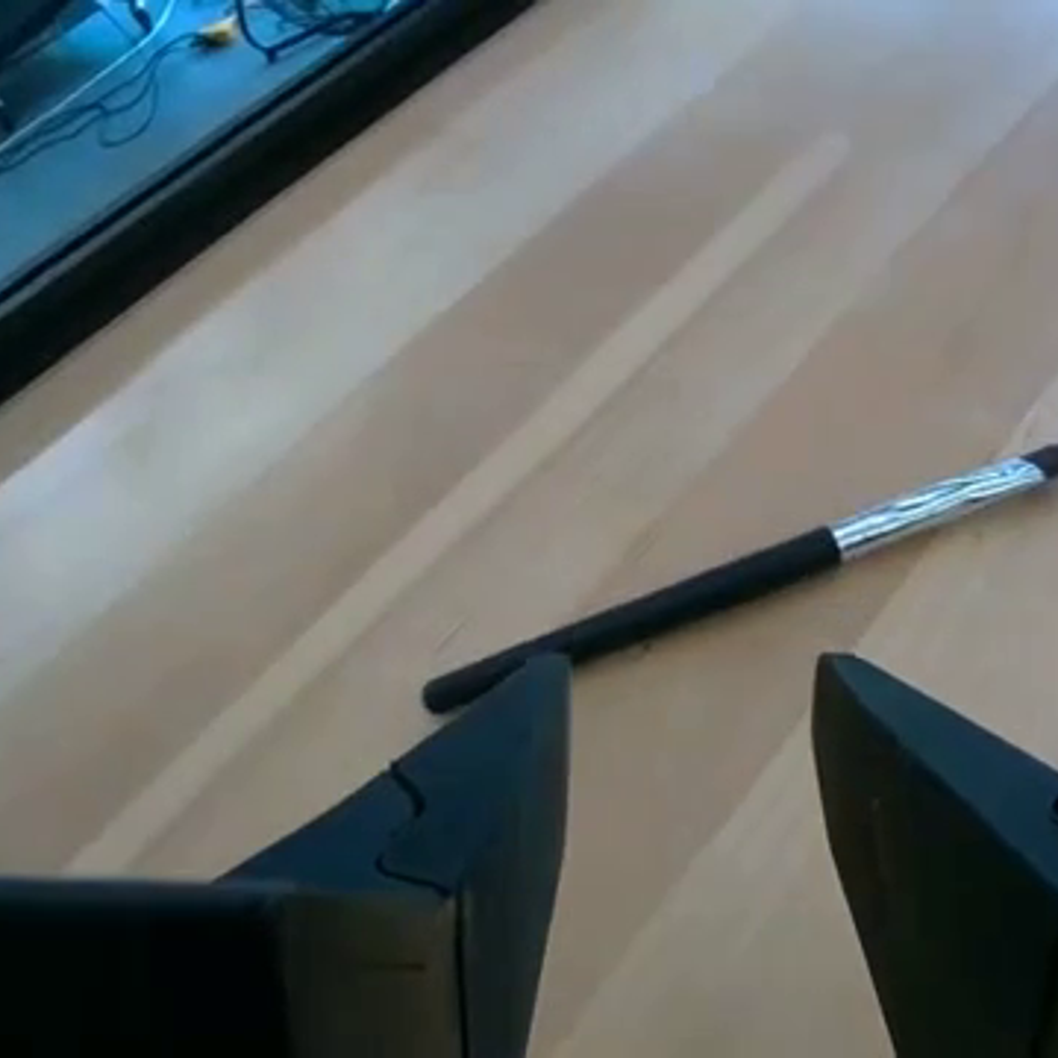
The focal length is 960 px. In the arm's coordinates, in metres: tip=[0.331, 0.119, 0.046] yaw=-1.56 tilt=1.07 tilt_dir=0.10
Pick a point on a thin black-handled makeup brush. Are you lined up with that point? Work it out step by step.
Thin black-handled makeup brush: pixel (830, 545)
Where the gripper would land if lowered straight down: (705, 874)
Gap right in the picture: about 0.028 m
Gap up in the picture: about 0.057 m
Picture right, in the arm's axes = (cos(yaw), sin(yaw)) = (cos(-1.56), sin(-1.56)) = (0.011, -1.000)
Picture up, in the arm's axes = (-sin(yaw), cos(yaw)) = (1.000, 0.011)
Move = gap right * picture right + gap up * picture up = 0.028 * (0.011, -1.000) + 0.057 * (1.000, 0.011) = (0.057, -0.027) m
Goal = tip + move = (0.331, 0.119) + (0.057, -0.027) = (0.388, 0.092) m
Distance to move = sqrt(0.057^2 + (-0.027)^2) = 0.063 m
Lined up (within 0.02 m)? 0.063 >= 0.02, so no
